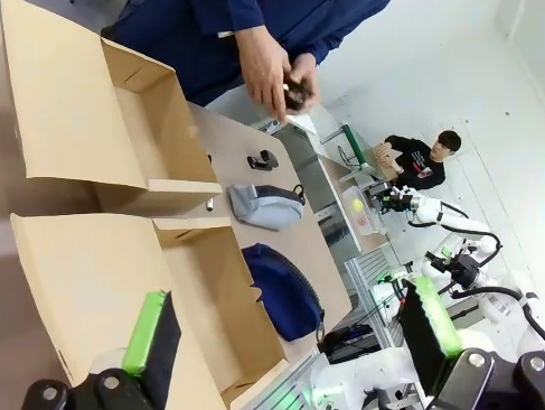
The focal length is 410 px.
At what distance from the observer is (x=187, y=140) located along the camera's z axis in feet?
2.17

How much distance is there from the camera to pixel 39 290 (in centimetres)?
25.5

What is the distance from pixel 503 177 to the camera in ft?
10.08

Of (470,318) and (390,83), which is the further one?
(390,83)

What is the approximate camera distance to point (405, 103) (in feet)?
11.32

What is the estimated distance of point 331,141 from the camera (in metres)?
2.44

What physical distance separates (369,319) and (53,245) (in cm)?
189.1

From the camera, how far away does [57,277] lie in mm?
279

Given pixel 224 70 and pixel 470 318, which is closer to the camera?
pixel 224 70

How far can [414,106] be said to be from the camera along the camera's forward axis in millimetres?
3416

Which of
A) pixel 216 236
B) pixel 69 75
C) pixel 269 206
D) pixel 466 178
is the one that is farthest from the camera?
pixel 466 178

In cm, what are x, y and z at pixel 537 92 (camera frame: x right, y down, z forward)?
(237.7, -98.4, 299.2)

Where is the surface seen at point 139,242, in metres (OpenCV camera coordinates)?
(-0.136, 0.039, 0.400)

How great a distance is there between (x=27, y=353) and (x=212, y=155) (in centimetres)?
58.8

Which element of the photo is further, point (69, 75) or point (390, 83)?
point (390, 83)

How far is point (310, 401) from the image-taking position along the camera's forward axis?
986 mm

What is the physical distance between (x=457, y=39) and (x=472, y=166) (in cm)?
121.1

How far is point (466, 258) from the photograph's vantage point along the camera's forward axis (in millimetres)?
1154

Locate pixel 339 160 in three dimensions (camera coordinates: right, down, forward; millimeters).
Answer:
(410, -268, 2445)

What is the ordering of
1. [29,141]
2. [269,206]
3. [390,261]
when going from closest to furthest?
[29,141]
[269,206]
[390,261]

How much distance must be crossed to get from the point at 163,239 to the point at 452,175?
322.2 centimetres

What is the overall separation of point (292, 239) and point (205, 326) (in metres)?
0.48

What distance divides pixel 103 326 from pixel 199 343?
0.27 meters
